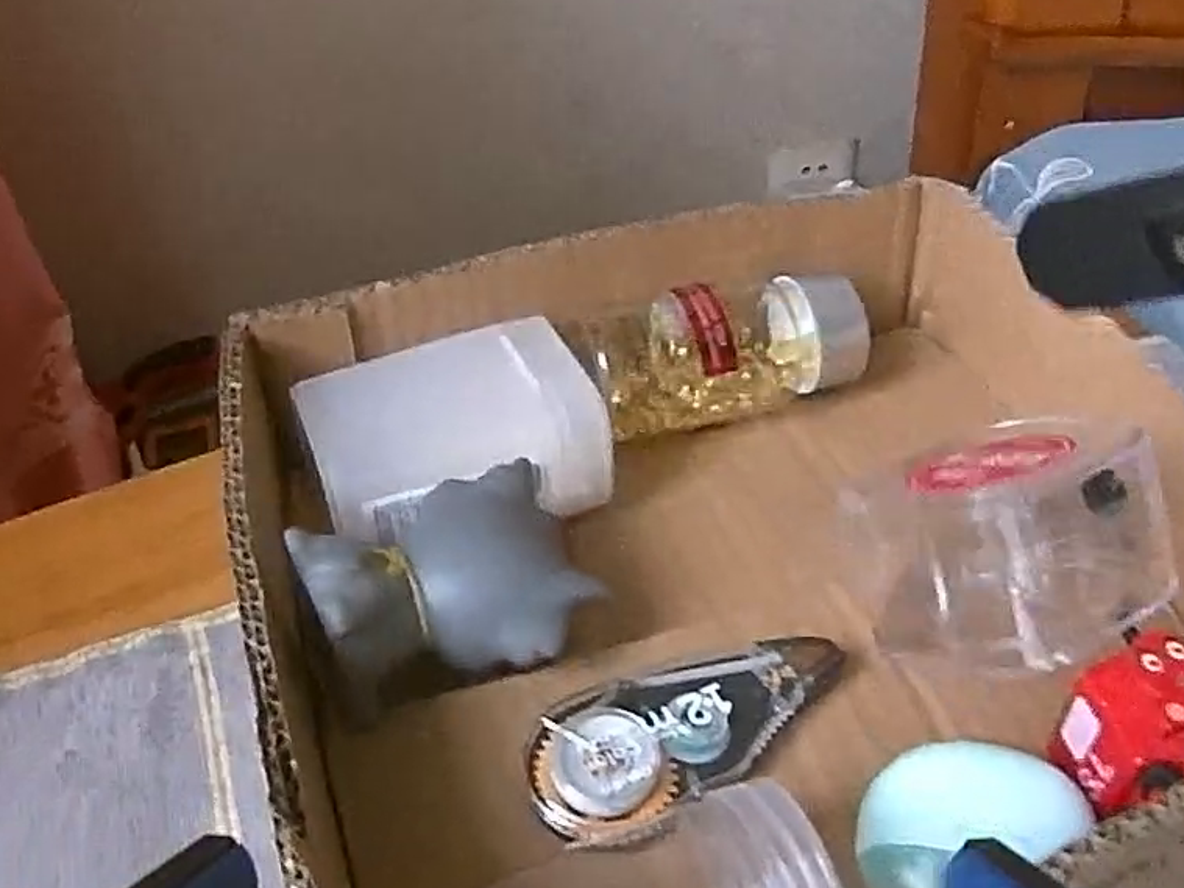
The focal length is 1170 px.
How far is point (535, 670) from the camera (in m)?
0.306
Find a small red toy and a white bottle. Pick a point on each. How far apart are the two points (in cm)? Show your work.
Small red toy: pixel (1147, 723), depth: about 24.0 cm
White bottle: pixel (462, 404), depth: about 32.9 cm
Gap across the image: about 18.2 cm
Depth gap = 32.9 - 24.0 = 8.9 cm
Distance = sqrt(gap across the image^2 + depth gap^2) = sqrt(18.2^2 + 8.9^2) = 20.3 cm
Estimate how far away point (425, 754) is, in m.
0.289
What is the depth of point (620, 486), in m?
0.365
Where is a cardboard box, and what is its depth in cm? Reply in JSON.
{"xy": [713, 547], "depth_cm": 34.7}
